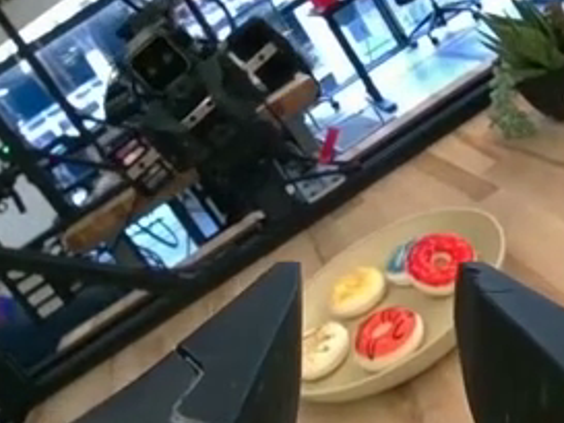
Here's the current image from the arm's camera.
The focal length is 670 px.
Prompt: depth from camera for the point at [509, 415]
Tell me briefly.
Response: In camera coordinates, the point at [509, 415] has a depth of 8.8 centimetres.

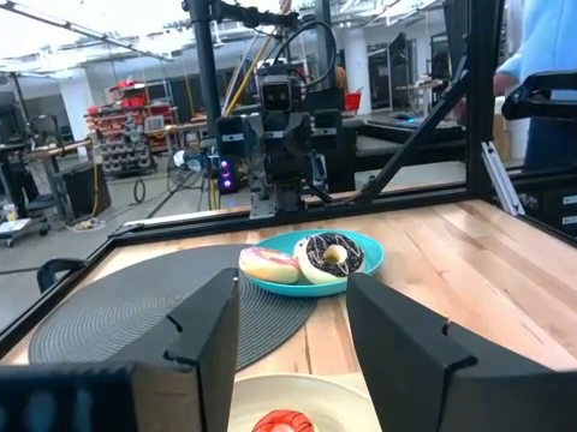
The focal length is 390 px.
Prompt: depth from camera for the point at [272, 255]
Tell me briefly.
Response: In camera coordinates, the point at [272, 255] has a depth of 52.4 centimetres.

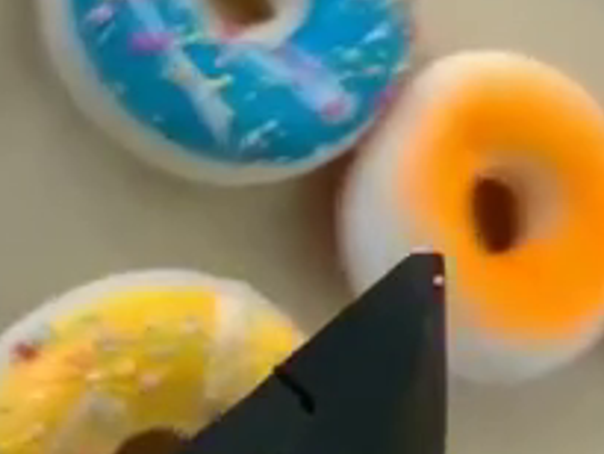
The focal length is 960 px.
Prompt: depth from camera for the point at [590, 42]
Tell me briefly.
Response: In camera coordinates, the point at [590, 42] has a depth of 18.2 centimetres.

